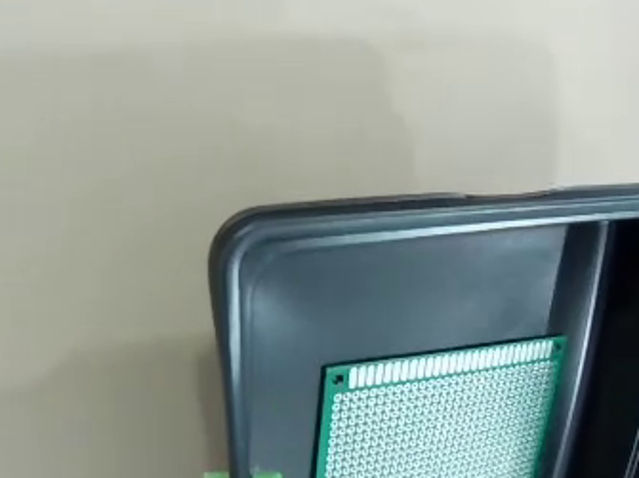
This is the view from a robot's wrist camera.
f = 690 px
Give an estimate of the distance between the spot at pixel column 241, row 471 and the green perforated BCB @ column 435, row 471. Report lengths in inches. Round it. 3 inches
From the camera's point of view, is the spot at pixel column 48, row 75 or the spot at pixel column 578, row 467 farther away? The spot at pixel column 578, row 467
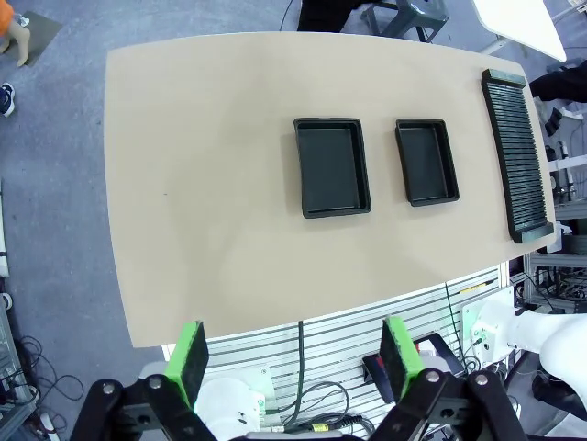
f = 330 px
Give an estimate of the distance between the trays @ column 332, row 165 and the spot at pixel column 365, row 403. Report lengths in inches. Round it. 25 inches
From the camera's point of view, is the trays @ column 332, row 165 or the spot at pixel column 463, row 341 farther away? The spot at pixel column 463, row 341
